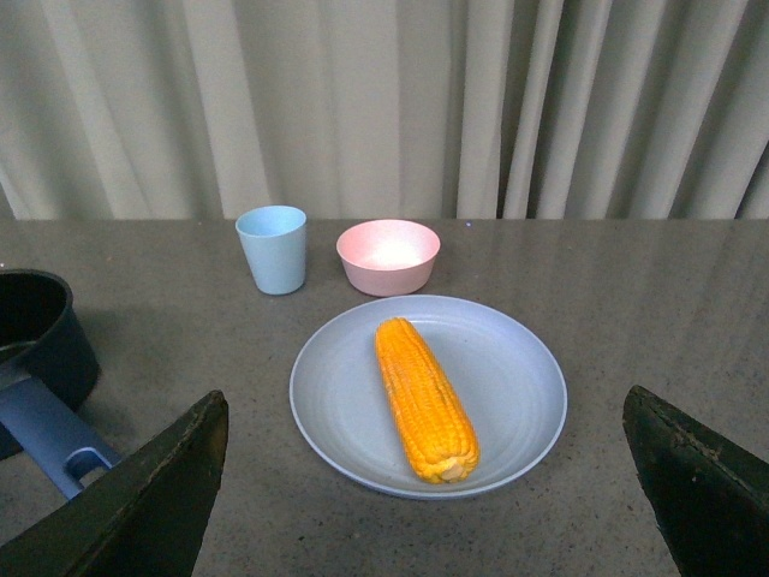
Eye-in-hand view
Is the corn more than 9 cm wide, edge to edge?
No
Work out how far the plate @ (506,378) is from the corn @ (439,439).
12.6 cm
How far back from the lens is the corn?
33.0 cm
The plate is how far from the camera?
43.0 cm
